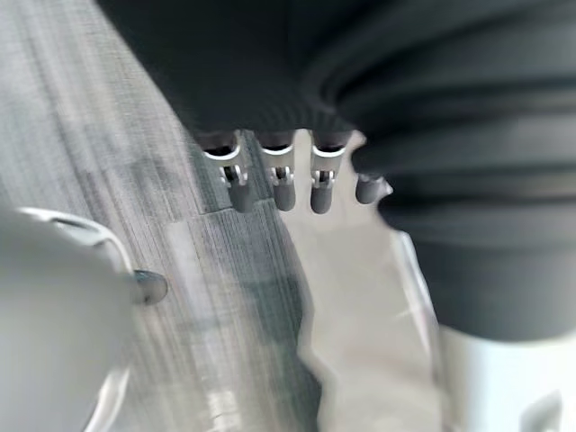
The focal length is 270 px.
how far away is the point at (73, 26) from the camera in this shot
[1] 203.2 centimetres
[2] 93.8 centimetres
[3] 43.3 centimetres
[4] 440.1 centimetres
3
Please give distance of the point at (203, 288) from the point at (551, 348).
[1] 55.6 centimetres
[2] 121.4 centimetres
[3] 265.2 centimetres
1
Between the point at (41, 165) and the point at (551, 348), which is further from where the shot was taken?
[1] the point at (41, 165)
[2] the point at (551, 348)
1
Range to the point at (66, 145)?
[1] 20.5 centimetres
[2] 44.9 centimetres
2
